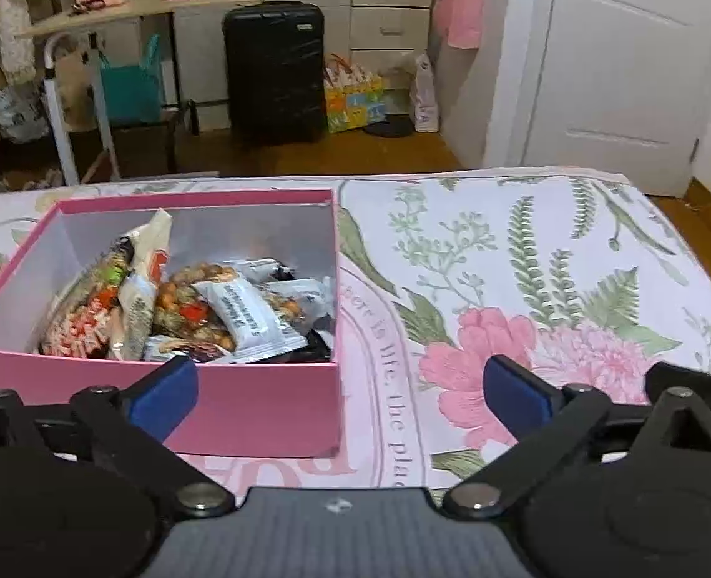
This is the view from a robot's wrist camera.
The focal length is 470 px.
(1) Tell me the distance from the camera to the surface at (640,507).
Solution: about 5.4 centimeters
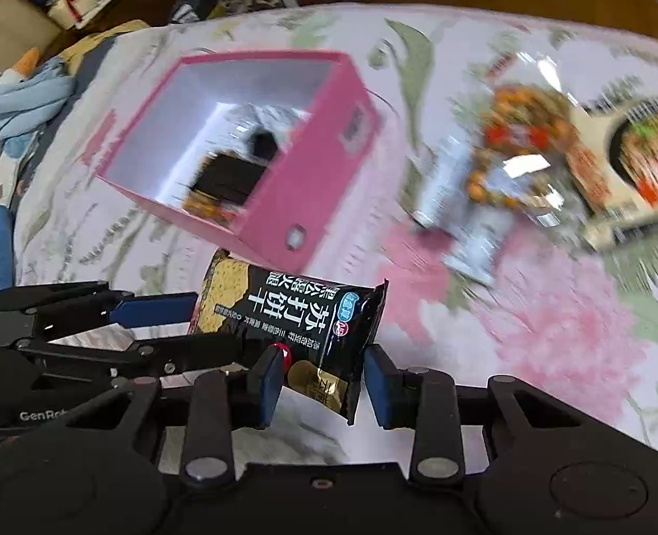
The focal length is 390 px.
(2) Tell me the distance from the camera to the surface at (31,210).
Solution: about 73.4 centimeters
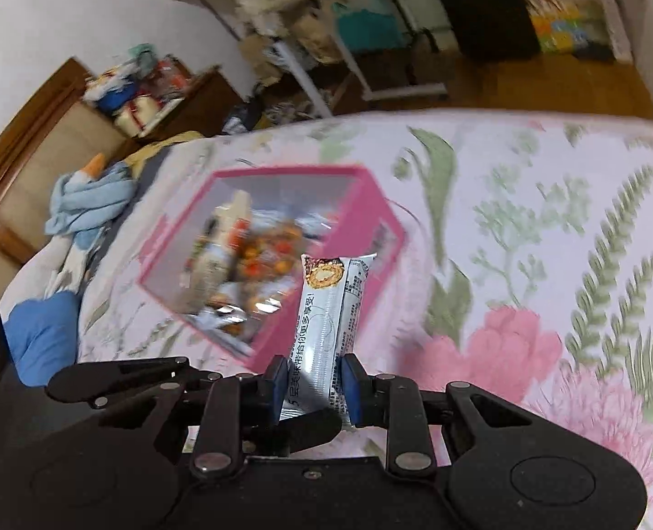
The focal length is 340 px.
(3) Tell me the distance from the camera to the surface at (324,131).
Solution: about 59.4 centimeters
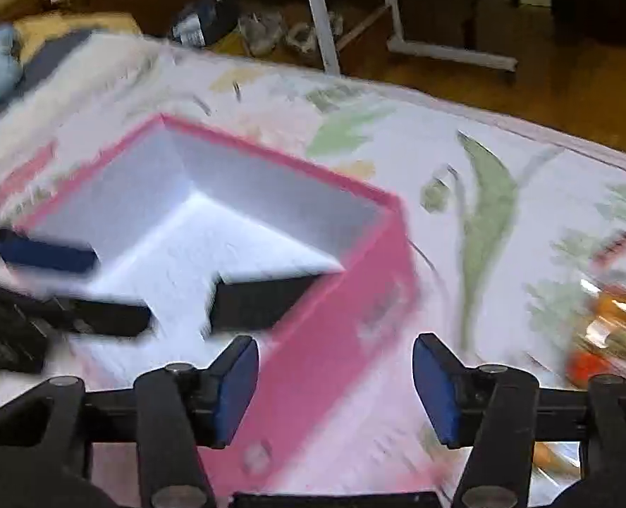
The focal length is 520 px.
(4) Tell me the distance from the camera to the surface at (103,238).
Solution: about 48.8 centimeters
